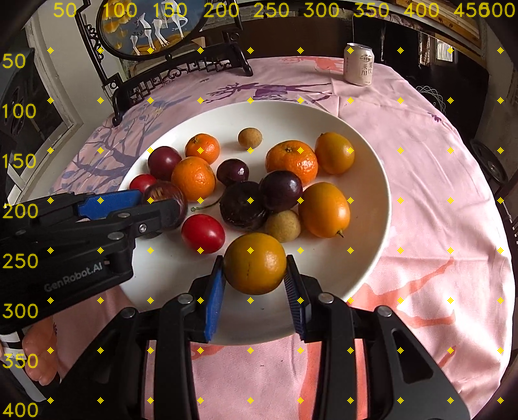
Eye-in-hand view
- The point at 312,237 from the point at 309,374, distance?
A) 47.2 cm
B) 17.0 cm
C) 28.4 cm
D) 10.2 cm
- D) 10.2 cm
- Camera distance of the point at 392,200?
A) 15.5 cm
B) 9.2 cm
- A) 15.5 cm
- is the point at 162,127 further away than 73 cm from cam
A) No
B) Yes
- A) No
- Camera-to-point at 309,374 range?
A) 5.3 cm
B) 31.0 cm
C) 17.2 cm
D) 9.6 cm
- D) 9.6 cm
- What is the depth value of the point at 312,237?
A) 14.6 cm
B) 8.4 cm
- A) 14.6 cm
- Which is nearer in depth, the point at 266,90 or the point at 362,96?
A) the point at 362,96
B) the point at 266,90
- A) the point at 362,96
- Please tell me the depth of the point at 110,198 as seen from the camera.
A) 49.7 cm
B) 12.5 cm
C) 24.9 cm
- B) 12.5 cm
